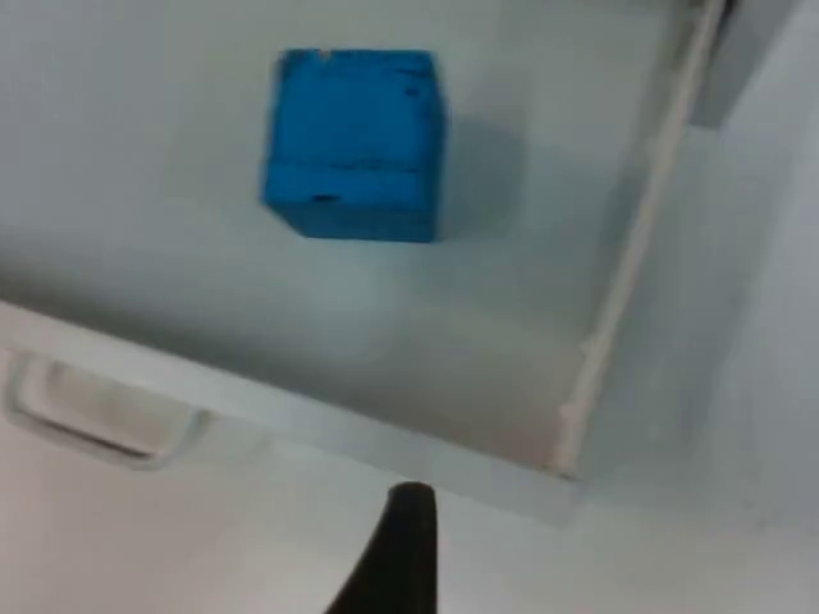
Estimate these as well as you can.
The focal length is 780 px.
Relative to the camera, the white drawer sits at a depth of 30.6 centimetres.
